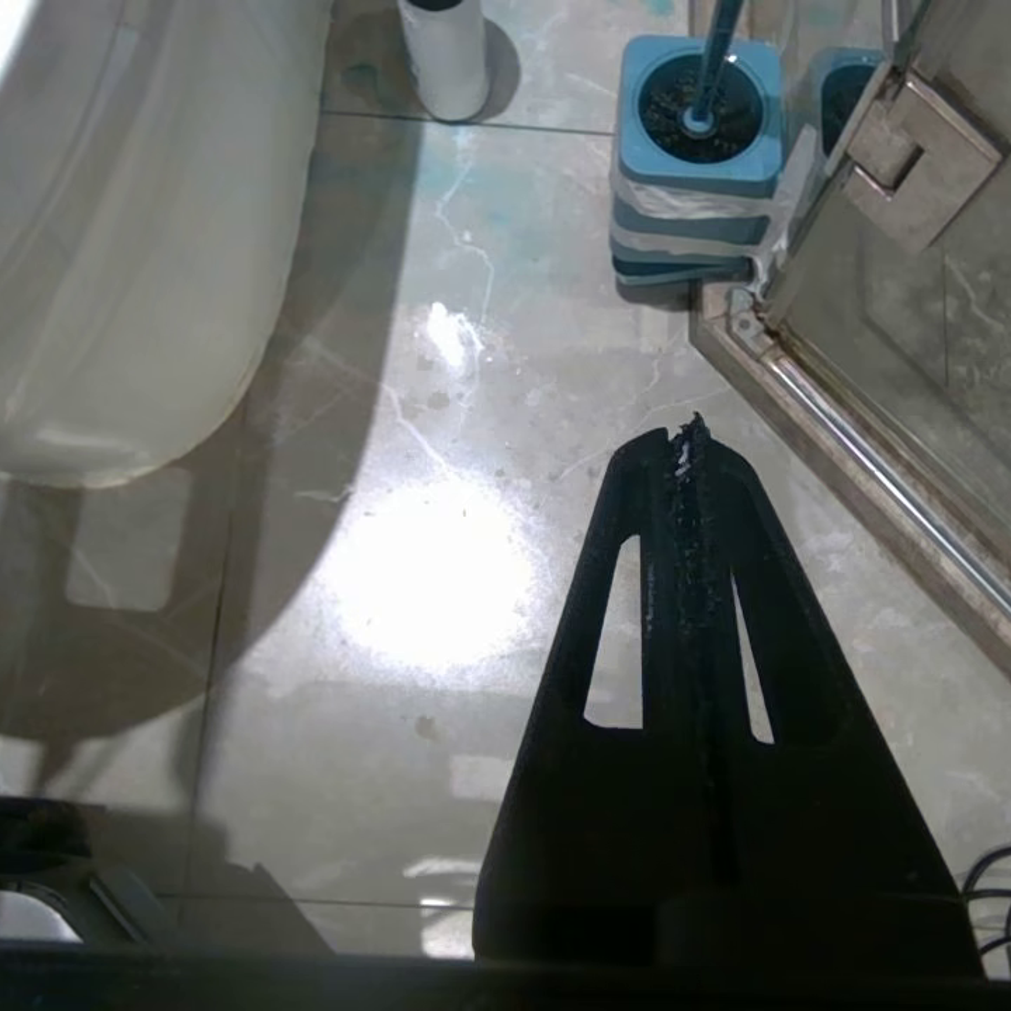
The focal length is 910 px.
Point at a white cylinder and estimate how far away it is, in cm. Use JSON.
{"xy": [462, 79], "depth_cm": 69.2}
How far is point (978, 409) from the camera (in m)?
0.531
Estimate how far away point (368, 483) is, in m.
0.663
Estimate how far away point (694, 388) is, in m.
0.687
